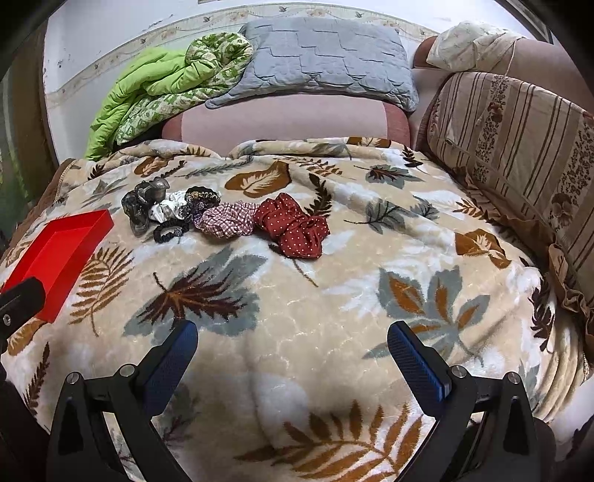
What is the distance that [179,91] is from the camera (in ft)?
1.629

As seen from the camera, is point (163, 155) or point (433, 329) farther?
point (163, 155)

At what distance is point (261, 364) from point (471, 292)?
242 mm

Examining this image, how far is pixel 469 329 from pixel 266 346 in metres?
0.207

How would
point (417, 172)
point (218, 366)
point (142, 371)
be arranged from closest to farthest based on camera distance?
1. point (142, 371)
2. point (218, 366)
3. point (417, 172)

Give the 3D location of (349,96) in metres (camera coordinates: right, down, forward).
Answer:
(0.173, -0.485, 0.557)

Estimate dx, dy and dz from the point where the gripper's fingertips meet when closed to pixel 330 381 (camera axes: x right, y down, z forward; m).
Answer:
(0.029, 0.064, 0.030)

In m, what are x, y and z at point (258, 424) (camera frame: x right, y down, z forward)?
(-0.026, 0.127, 0.135)

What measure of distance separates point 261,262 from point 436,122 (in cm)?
66.4

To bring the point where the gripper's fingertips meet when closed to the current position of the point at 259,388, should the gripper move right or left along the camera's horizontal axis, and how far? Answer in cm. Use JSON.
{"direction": "left", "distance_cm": 2.8}

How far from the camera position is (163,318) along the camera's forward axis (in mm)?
202

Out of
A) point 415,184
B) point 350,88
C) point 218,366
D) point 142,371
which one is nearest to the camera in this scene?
point 142,371

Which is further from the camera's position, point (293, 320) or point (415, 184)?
point (415, 184)

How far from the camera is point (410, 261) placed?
25.4 cm

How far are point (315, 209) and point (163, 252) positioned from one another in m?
0.238

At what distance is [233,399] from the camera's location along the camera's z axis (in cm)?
14.8

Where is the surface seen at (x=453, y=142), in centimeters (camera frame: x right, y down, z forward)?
(43.2, -30.3, 44.4)

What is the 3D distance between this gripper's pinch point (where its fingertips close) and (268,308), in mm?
85

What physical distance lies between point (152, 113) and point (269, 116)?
382 mm

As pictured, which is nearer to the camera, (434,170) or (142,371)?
(142,371)

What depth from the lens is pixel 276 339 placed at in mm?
188

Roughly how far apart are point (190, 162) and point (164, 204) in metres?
0.299

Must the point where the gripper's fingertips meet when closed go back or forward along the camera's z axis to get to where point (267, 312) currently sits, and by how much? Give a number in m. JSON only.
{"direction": "forward", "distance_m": 0.077}

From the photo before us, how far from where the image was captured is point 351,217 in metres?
0.336

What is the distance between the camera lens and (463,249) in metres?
0.250

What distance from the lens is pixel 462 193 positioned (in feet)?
1.330

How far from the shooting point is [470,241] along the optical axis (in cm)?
25.3
